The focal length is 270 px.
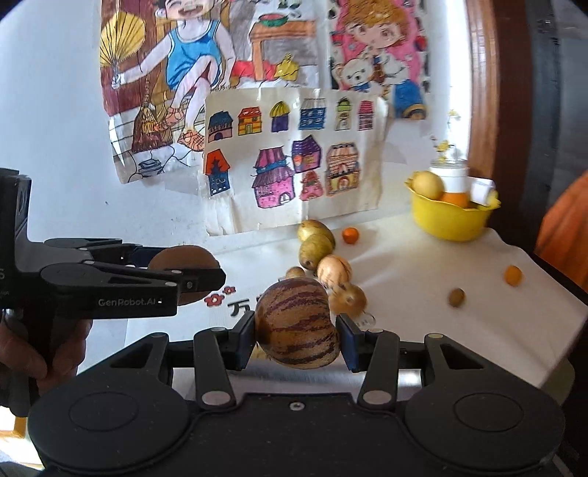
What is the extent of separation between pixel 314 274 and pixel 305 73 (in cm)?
34.8

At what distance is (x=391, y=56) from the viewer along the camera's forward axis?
428mm

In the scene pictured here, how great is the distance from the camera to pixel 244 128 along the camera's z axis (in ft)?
1.358

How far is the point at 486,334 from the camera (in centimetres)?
29.9

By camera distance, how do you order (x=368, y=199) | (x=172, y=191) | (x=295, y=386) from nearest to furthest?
(x=295, y=386) → (x=172, y=191) → (x=368, y=199)

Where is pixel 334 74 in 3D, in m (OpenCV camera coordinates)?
(0.068, -0.325, 0.419)

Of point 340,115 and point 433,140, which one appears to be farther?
point 433,140

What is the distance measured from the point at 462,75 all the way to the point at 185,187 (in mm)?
650

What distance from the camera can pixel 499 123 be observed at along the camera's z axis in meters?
0.430

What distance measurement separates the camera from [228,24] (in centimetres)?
31.7

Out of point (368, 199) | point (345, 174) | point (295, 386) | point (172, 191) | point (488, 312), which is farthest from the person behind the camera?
point (368, 199)

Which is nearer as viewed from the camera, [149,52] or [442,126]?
[149,52]

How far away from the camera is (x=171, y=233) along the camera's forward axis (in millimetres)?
464

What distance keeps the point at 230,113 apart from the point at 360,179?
0.947 ft

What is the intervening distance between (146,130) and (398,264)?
1.572 feet

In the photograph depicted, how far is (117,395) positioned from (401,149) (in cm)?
62.4

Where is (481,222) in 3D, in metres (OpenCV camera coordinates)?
(0.364, -0.060, 0.451)

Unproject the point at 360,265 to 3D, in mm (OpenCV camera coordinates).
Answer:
(108, 20, 462)

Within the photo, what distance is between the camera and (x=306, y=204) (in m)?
0.517

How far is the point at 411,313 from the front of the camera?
355 millimetres

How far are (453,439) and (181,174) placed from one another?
0.476 meters

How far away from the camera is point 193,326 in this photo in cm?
35.7

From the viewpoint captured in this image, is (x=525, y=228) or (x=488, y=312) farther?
(x=525, y=228)
